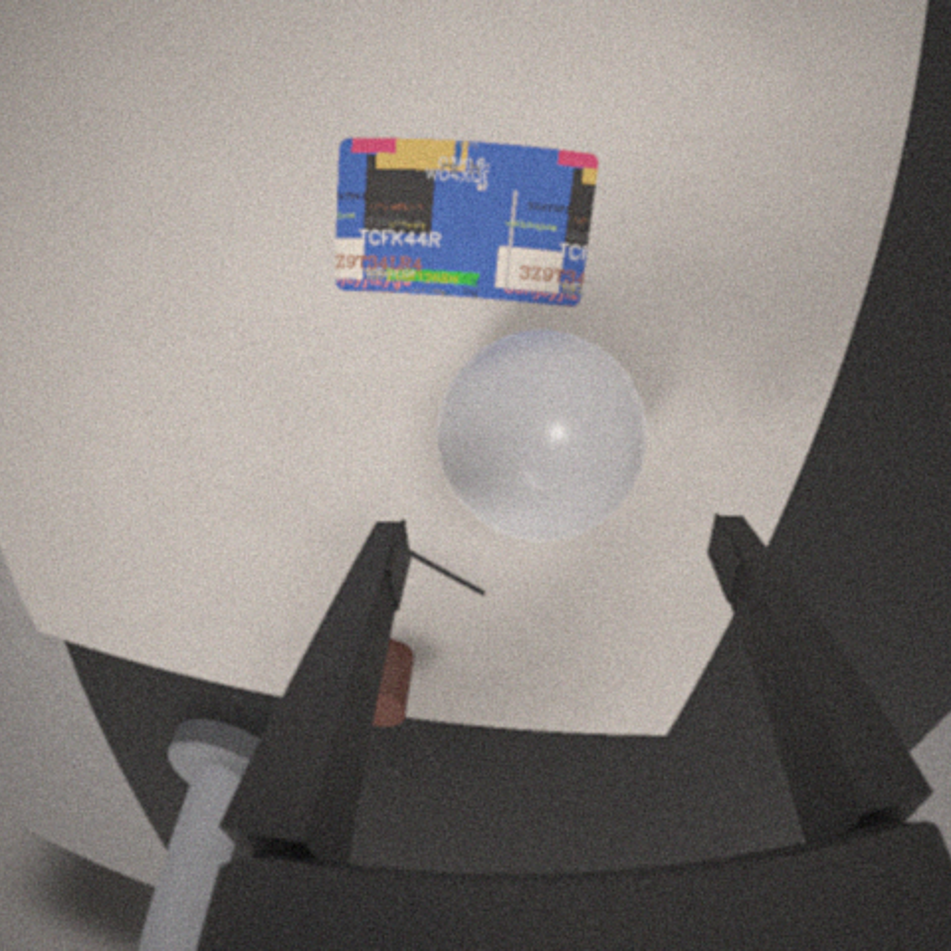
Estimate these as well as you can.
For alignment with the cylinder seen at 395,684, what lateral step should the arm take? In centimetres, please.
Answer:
7.0 centimetres to the left
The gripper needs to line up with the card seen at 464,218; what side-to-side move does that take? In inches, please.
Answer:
1.2 inches to the left
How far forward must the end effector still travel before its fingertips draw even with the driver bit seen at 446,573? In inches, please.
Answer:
2.6 inches
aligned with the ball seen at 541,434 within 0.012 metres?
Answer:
No
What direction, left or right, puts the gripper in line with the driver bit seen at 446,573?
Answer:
Left
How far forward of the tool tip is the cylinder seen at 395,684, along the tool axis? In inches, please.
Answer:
1.7 inches
